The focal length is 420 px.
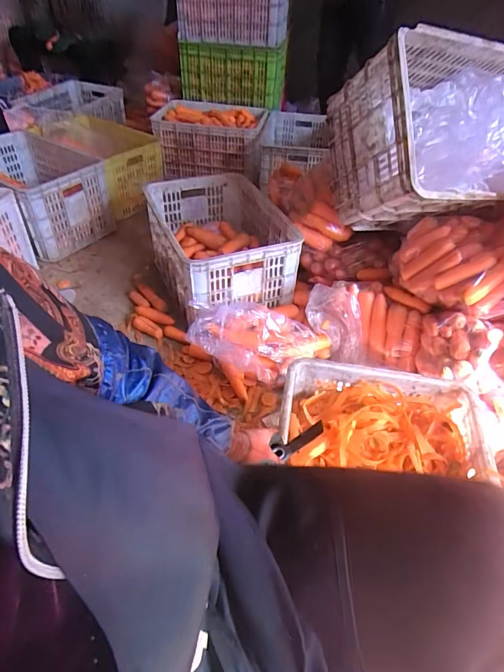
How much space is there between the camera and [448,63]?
908 mm

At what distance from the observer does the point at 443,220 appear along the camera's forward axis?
102.1 centimetres

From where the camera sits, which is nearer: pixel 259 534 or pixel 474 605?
pixel 474 605

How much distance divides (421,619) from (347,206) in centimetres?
93.7

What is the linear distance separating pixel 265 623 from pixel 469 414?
24.13 inches

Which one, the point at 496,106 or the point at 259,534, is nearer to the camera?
the point at 259,534

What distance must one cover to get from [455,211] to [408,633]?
3.254ft

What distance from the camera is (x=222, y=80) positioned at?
1.987 m

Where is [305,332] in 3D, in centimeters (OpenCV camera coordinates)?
(15.0, -0.9, 116.1)

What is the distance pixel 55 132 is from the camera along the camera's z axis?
1787 mm

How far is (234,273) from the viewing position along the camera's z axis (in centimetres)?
118.0

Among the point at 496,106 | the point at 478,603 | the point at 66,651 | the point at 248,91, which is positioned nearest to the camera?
the point at 66,651

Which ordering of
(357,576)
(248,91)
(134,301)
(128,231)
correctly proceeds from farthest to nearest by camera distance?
(248,91) → (128,231) → (134,301) → (357,576)

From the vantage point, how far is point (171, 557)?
7.91 inches

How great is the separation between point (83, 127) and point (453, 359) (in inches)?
76.55

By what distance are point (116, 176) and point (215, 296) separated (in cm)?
88.6

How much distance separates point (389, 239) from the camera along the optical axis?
1183mm

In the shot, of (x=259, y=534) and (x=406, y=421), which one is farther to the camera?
(x=406, y=421)

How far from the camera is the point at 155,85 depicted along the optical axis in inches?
88.25

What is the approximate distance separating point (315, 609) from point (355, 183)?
934mm

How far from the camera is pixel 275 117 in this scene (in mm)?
2065

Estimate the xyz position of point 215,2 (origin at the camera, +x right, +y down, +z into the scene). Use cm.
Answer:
(-13.6, -125.5, 156.3)

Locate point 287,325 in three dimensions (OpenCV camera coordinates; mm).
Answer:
(97, -29, 1132)
